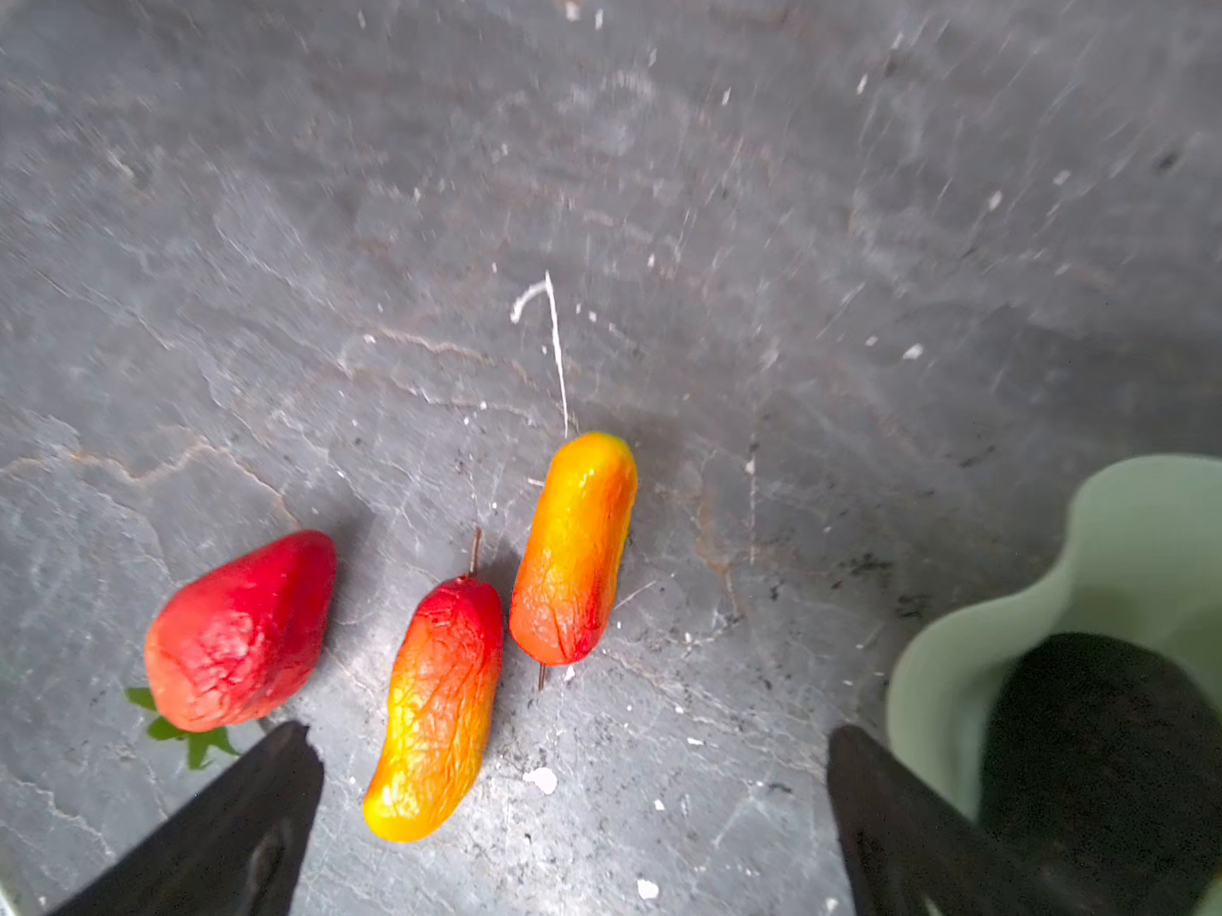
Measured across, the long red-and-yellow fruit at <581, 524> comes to 3.3 cm.
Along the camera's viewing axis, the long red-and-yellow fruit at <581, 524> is 18.0 cm out.
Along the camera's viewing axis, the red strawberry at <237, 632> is 18.4 cm out.
